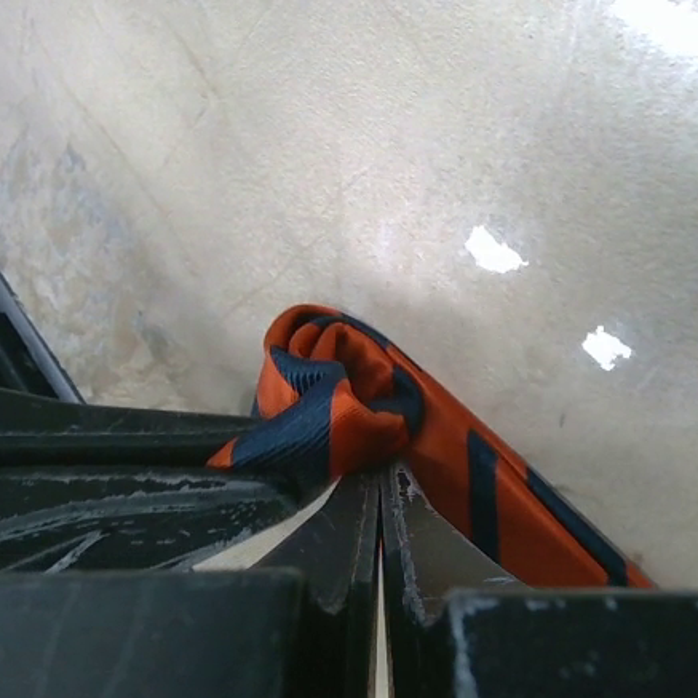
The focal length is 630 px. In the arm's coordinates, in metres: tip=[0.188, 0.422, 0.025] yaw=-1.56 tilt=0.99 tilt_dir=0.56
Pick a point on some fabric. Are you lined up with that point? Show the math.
Fabric: at (347, 406)
Going straight down, the gripper lands at: (380, 468)
Error right in the picture ≈ 0.011 m, after correcting for the viewing angle (in raw pixels, the point is left of the landing spot)
Error up in the picture ≈ 0.017 m
Picture right, in the arm's axes = (cos(yaw), sin(yaw)) = (cos(-1.56), sin(-1.56)) = (0.011, -1.000)
Picture up, in the arm's axes = (-sin(yaw), cos(yaw)) = (1.000, 0.011)
Move = error right × picture right + error up × picture up = 0.011 × (0.011, -1.000) + 0.017 × (1.000, 0.011) = (0.017, -0.011) m
Goal = tip + move = (0.188, 0.422) + (0.017, -0.011) = (0.205, 0.411) m
Length of the move = √(0.017² + (-0.011)²) = 0.02025 m
Lined up (within 0.02 m)? 0.02025 ≥ 0.02, so no
